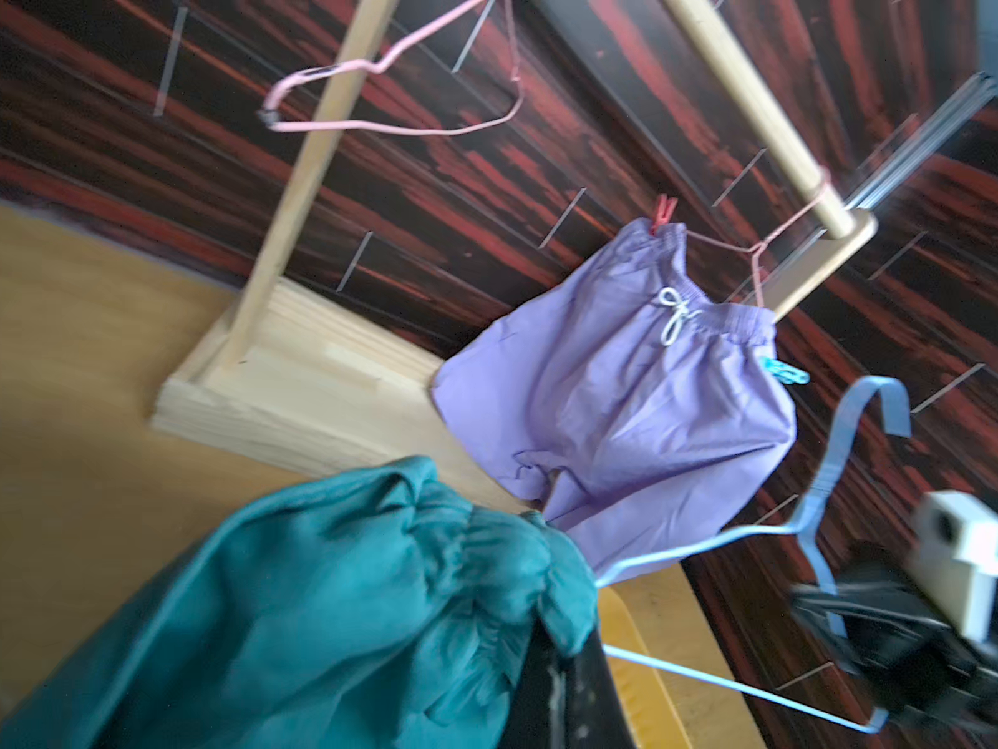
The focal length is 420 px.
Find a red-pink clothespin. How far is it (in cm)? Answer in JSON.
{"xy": [663, 214], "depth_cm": 60.3}
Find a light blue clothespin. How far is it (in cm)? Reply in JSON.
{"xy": [779, 372], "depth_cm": 44.7}
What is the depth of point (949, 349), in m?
0.669
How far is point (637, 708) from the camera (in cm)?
51.5
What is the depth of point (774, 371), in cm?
44.5
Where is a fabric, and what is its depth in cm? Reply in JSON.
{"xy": [622, 427], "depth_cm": 50.4}
